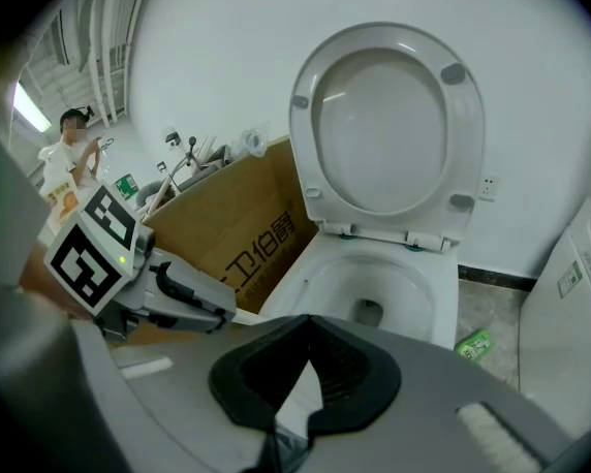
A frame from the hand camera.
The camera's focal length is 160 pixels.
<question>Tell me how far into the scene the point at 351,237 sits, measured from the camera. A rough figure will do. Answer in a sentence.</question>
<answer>The point at 351,237 is at a depth of 37 cm.</answer>
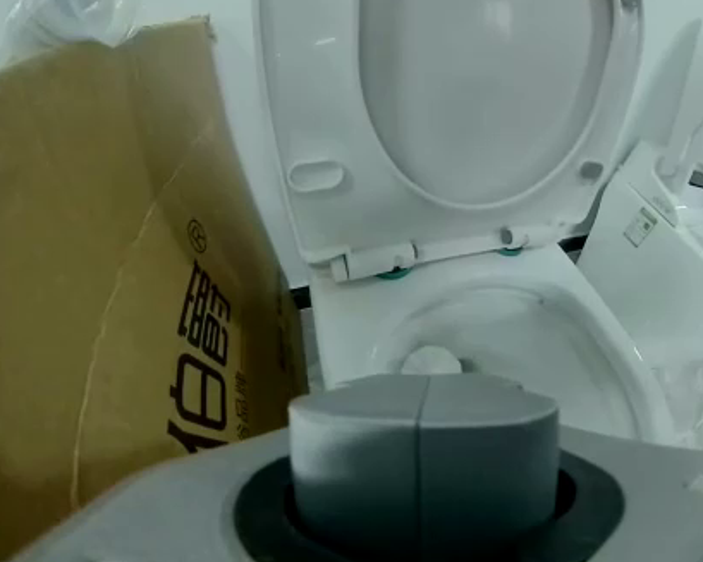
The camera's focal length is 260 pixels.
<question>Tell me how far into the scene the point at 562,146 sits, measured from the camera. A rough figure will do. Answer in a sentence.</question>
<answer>The point at 562,146 is at a depth of 19 cm.</answer>
